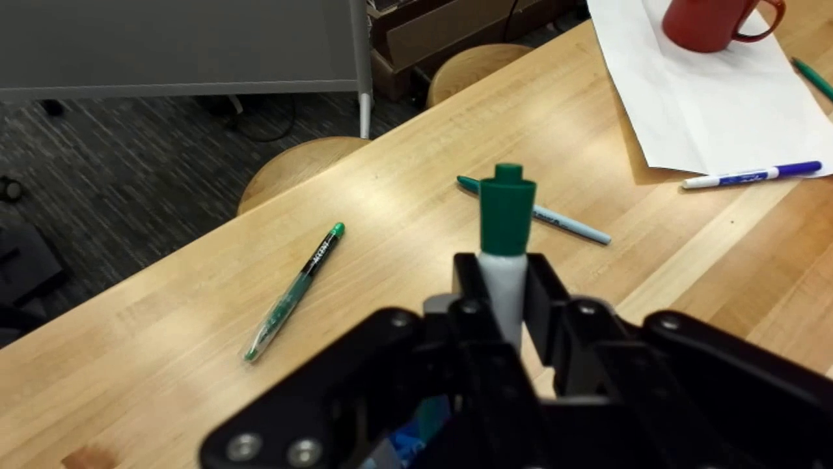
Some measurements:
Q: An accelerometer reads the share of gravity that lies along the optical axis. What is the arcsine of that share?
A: 60°
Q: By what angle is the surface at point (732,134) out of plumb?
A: 89°
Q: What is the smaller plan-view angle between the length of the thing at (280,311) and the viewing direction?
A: 25°
